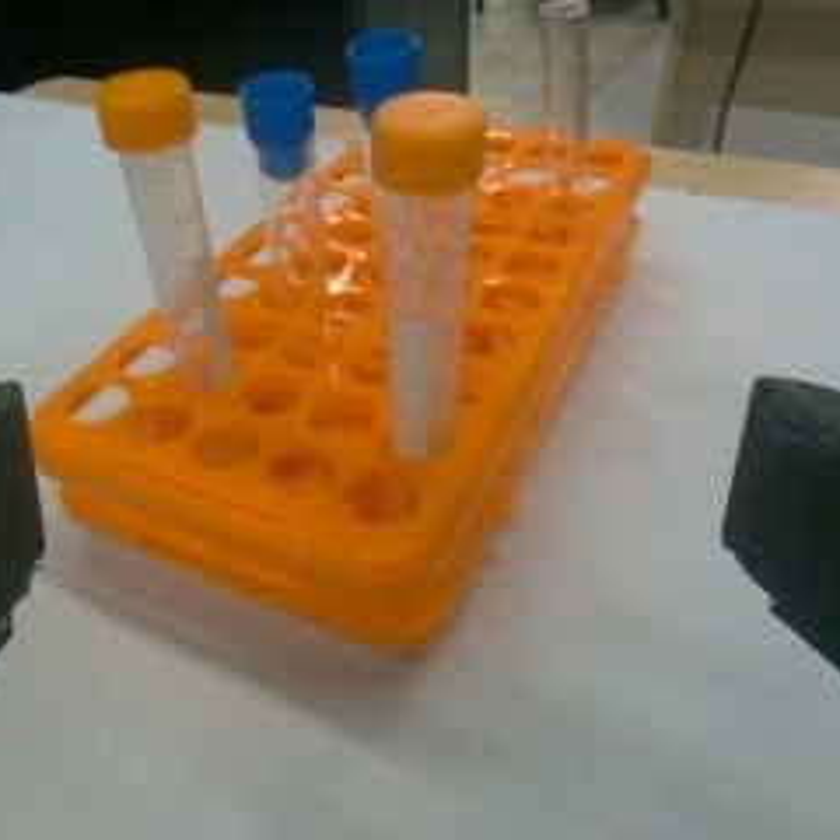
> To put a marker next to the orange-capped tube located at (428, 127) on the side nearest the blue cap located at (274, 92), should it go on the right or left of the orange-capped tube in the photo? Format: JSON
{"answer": "left"}
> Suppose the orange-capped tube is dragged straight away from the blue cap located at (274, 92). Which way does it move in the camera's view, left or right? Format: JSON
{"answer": "right"}
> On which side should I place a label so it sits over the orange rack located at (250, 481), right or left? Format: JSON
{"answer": "left"}
